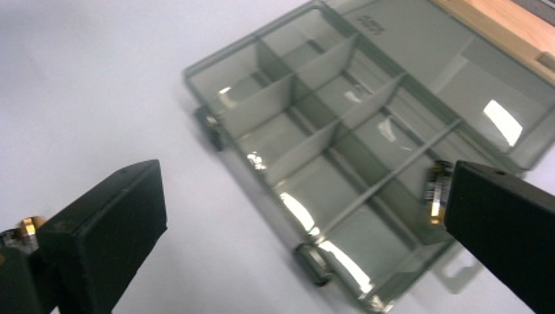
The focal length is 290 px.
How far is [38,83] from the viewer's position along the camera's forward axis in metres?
0.250

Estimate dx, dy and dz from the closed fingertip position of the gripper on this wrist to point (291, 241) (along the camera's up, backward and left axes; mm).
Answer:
(-52, -83, -1)

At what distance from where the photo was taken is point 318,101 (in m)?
0.195

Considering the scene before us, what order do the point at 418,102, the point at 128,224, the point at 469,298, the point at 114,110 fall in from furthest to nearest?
the point at 114,110, the point at 418,102, the point at 469,298, the point at 128,224

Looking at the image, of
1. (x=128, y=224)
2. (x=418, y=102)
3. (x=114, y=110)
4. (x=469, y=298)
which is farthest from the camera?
(x=114, y=110)

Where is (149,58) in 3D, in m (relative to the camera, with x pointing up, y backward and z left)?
(0.091, -0.261, 0.117)

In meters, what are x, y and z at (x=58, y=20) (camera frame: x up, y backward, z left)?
(0.135, -0.280, 0.217)

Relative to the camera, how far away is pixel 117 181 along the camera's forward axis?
7.5cm

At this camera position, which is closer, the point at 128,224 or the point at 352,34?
the point at 128,224

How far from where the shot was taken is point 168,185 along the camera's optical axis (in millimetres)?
212

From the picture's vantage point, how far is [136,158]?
221 millimetres

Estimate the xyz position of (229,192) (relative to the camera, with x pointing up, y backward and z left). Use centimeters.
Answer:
(-2.7, -21.0, 3.5)

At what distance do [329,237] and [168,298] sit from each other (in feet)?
0.369

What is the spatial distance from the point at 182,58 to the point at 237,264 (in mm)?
188

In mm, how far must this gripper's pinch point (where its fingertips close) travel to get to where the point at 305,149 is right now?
78

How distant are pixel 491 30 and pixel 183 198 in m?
0.311

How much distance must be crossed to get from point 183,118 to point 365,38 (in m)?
0.158

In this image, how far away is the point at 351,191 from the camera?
0.682ft

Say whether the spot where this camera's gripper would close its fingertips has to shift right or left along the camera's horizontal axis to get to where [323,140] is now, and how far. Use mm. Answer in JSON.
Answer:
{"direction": "right", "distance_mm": 24}

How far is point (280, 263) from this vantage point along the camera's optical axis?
19.0 centimetres

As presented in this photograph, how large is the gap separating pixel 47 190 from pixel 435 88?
0.320 meters

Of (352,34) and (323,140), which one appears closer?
(323,140)

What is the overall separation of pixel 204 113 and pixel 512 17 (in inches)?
11.68

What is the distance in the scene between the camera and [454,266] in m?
0.188

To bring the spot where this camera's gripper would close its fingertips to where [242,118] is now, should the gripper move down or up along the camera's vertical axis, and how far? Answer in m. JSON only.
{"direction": "up", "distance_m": 0.034}

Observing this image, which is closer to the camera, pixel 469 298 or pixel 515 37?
pixel 469 298

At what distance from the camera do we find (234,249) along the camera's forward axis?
19.4cm
